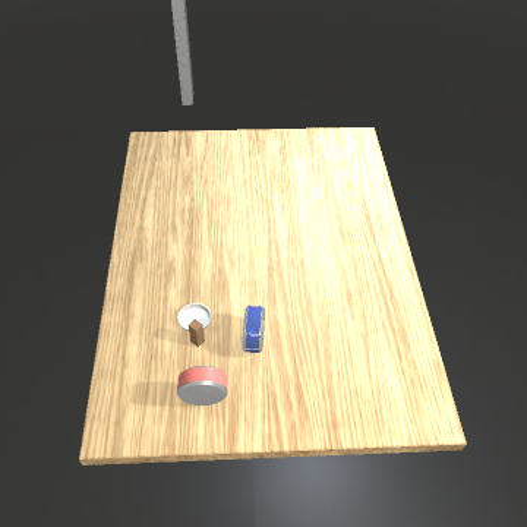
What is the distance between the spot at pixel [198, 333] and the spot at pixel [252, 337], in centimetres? approx. 10.4 cm
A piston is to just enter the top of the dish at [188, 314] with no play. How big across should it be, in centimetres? approx. 6.0 cm
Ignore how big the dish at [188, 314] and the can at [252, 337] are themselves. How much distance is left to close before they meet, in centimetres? approx. 6.9 cm
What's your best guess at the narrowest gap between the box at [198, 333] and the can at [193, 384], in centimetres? approx. 8.4 cm
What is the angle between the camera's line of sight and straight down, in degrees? approx. 40°
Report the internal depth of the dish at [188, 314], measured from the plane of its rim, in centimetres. approx. 0.9 cm
